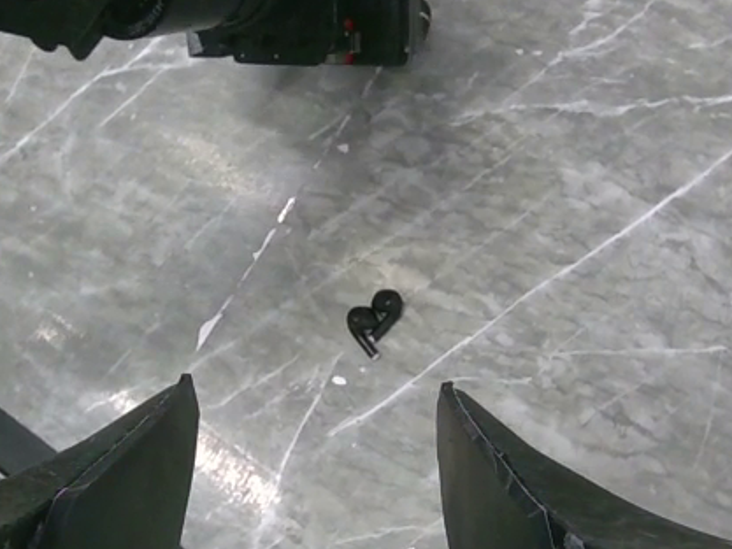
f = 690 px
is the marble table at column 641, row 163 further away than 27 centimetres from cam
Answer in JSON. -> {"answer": true}
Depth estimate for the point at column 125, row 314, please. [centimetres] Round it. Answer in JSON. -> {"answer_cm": 43}
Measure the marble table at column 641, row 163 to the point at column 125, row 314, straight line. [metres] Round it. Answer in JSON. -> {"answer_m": 0.32}
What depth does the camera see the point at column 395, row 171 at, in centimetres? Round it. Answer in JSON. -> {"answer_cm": 42}
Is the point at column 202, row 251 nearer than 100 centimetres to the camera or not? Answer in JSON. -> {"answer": true}
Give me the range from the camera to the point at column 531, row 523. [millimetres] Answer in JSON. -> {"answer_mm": 78}
